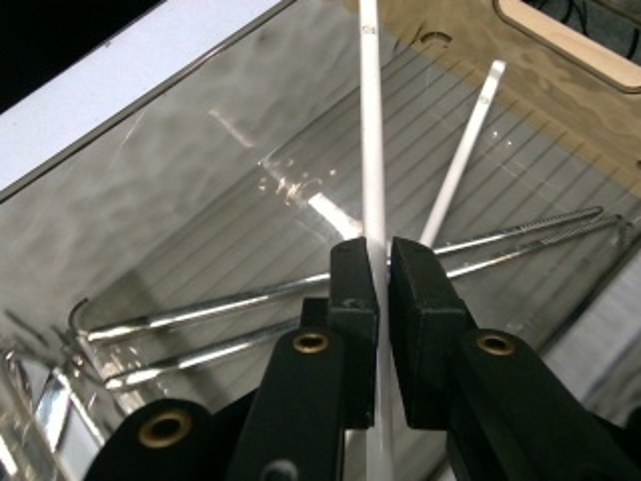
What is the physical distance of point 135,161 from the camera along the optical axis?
0.175 metres

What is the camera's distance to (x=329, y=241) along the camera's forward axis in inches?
8.24

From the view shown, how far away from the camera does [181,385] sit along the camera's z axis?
191mm

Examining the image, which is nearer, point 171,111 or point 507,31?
point 171,111

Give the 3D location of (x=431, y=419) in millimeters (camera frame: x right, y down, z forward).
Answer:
(19, 31, 74)

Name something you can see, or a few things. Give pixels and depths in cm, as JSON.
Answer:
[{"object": "bin", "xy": [61, 181], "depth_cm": 15.8}]

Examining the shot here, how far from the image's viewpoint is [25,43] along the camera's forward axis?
0.278 meters

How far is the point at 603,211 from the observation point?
197 mm

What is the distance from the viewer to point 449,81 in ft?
0.782

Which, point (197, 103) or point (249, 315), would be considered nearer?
point (197, 103)

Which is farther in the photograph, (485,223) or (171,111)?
(485,223)

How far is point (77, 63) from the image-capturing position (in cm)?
28.0

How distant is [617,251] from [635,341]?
39 millimetres

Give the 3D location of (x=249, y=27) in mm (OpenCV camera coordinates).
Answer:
(-27, -82, 168)

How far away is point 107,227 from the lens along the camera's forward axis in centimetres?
18.9

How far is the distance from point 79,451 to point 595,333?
223 mm

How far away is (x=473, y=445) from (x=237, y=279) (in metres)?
0.159

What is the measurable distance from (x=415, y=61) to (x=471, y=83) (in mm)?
35
